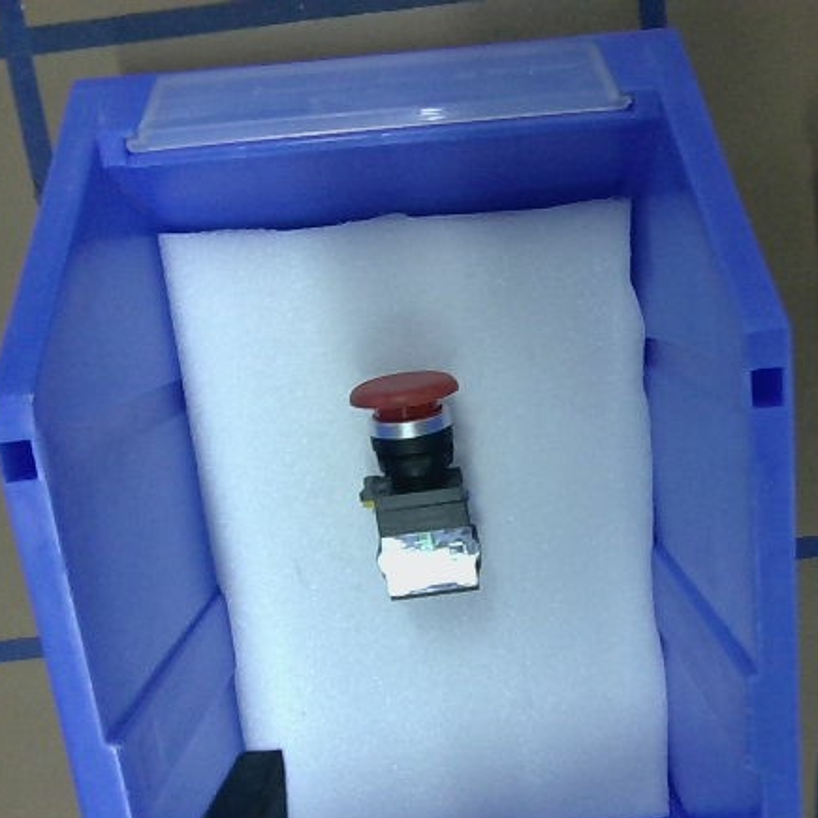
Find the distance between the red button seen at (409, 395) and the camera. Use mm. 296 mm
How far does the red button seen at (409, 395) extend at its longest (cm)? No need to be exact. 4 cm
